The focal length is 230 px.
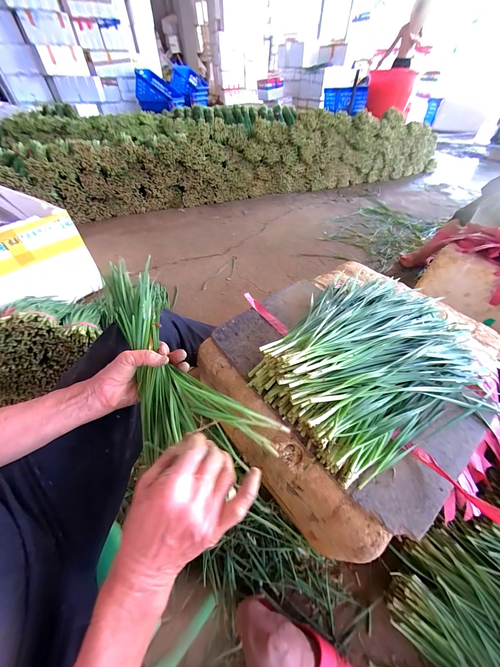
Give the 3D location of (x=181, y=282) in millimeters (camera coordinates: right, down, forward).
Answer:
(-336, -248, 1136)

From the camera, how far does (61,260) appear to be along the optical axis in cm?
87.8

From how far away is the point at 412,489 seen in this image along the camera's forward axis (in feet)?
1.026

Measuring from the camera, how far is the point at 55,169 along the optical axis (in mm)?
1328

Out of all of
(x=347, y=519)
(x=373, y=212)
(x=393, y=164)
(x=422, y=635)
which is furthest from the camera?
(x=393, y=164)

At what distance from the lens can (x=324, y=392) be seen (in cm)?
31.7

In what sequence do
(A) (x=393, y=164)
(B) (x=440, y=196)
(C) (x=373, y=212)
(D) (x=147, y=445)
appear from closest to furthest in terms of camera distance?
(D) (x=147, y=445), (C) (x=373, y=212), (B) (x=440, y=196), (A) (x=393, y=164)

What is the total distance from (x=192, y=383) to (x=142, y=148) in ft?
5.809

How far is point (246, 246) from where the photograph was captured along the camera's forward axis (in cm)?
134.6

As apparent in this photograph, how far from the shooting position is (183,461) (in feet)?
0.711

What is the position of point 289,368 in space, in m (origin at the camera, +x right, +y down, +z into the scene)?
(0.057, 0.051, 0.335)

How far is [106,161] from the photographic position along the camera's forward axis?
1.382 metres

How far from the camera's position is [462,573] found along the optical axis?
0.409 m

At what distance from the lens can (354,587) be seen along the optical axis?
464mm

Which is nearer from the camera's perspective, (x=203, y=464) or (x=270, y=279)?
(x=203, y=464)

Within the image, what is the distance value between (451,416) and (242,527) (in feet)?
1.487

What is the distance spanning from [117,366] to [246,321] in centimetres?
25.8

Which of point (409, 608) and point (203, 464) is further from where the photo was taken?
point (409, 608)

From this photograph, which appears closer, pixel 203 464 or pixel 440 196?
pixel 203 464

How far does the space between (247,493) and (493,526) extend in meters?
0.461

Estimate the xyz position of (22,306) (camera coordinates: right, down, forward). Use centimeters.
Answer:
(-67.6, -8.1, 69.0)

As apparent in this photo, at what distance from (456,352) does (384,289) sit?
0.177 metres

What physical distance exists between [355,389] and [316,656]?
443mm
